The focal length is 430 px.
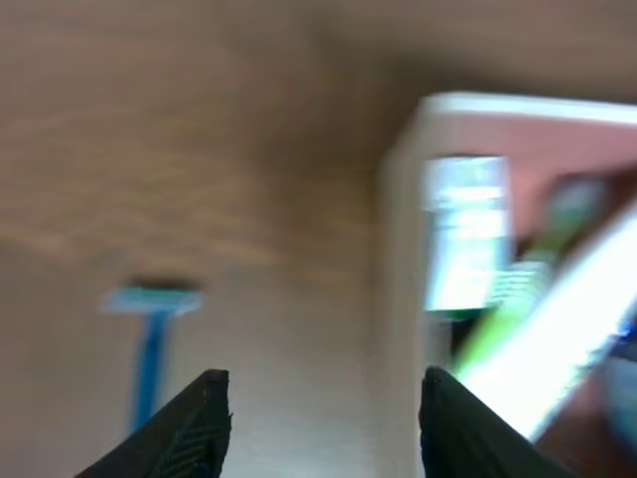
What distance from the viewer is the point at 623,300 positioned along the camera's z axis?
21.2 centimetres

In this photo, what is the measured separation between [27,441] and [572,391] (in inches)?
12.35

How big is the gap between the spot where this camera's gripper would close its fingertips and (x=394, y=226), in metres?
0.16

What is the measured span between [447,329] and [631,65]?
22.8 centimetres

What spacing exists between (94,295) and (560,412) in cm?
28.2

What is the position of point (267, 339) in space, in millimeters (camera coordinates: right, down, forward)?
(-30, 58, 250)

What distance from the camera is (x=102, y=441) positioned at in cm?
23.5

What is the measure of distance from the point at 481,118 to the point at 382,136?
8.5 centimetres

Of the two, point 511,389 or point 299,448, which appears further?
point 299,448

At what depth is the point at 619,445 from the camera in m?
0.25

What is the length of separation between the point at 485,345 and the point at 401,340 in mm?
41

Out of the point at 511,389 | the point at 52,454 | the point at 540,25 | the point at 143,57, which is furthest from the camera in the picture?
the point at 540,25

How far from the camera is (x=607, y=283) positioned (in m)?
0.21

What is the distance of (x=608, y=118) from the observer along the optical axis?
19.9 centimetres

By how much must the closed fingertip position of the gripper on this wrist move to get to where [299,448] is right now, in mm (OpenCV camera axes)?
(-9, 84, 147)

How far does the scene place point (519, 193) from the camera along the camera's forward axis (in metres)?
0.28

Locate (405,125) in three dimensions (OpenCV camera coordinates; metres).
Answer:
(0.056, -0.073, 0.278)

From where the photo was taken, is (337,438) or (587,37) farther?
(587,37)

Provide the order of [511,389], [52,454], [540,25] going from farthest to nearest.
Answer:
1. [540,25]
2. [52,454]
3. [511,389]

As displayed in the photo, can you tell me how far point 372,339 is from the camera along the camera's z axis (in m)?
0.25

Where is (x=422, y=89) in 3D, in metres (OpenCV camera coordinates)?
(0.068, -0.098, 0.283)

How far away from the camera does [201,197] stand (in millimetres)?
260

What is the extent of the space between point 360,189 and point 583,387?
0.589 feet

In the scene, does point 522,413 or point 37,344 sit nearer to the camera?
point 522,413

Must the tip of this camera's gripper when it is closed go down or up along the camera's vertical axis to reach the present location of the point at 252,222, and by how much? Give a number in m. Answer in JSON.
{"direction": "up", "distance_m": 0.044}

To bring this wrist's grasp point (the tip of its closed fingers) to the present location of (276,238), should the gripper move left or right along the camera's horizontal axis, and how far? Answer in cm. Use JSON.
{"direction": "left", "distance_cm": 2.3}

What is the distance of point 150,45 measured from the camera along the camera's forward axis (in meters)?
0.27
